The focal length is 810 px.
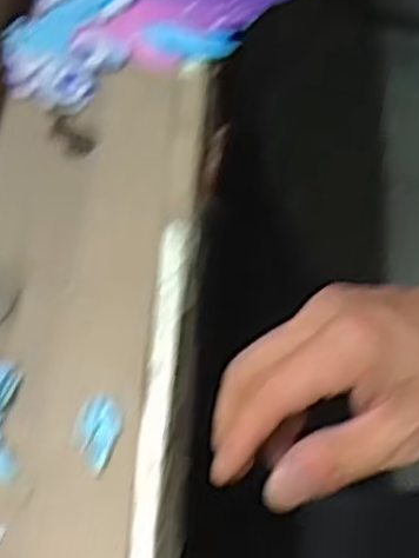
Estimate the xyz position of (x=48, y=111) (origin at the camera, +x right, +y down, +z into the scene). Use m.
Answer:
(-0.094, -0.098, 0.477)

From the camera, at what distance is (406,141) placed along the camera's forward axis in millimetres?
1303

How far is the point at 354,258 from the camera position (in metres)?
2.068

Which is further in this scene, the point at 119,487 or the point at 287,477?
the point at 119,487

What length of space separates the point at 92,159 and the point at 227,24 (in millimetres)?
124

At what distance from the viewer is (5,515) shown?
1.193 feet

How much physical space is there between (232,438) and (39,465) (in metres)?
0.110

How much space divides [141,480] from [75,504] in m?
0.032

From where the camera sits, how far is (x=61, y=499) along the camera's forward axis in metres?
0.367

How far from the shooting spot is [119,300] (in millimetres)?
424

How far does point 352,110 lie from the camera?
5.530ft

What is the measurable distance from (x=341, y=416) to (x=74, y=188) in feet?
0.687

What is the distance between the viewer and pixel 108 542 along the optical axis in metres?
0.356

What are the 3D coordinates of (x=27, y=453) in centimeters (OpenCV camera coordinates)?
(-8.5, 8.2, 37.8)

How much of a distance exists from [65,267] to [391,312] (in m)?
0.188

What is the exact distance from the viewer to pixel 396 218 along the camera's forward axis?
142.9cm

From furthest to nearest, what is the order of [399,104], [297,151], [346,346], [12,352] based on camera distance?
[297,151] > [399,104] > [12,352] > [346,346]

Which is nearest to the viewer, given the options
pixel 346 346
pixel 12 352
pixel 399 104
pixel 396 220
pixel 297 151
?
pixel 346 346

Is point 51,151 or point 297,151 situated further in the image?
point 297,151

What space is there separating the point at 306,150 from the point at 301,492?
1.537m

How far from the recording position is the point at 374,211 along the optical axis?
1961mm

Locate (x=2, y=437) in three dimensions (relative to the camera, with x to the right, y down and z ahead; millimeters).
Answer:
(-98, 75, 380)

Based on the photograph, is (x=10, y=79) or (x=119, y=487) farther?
(x=10, y=79)
